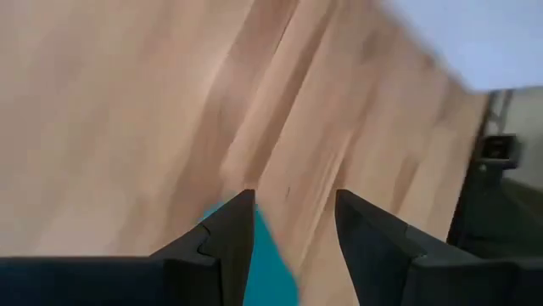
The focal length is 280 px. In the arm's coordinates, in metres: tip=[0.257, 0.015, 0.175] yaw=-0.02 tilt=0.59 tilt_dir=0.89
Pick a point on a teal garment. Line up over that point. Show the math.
Teal garment: at (272, 289)
Where the gripper would land: (215, 192)
Gap right in the picture ≈ 0.063 m
Gap up in the picture ≈ -0.106 m
Picture right, in the arm's axes = (cos(yaw), sin(yaw)) = (cos(-0.02), sin(-0.02)) = (1.000, -0.020)
Picture up, in the arm's axes = (-sin(yaw), cos(yaw)) = (0.020, 1.000)
Move = gap right × picture right + gap up × picture up = 0.063 × (1.000, -0.020) + (-0.106) × (0.020, 1.000) = (0.061, -0.107) m
Goal = tip + move = (0.257, 0.015) + (0.061, -0.107) = (0.318, -0.092) m
Distance to move = √(0.061² + (-0.107)²) = 0.123 m
Lined up to begin with (within 0.02 m)? 0.123 ≥ 0.02, so no
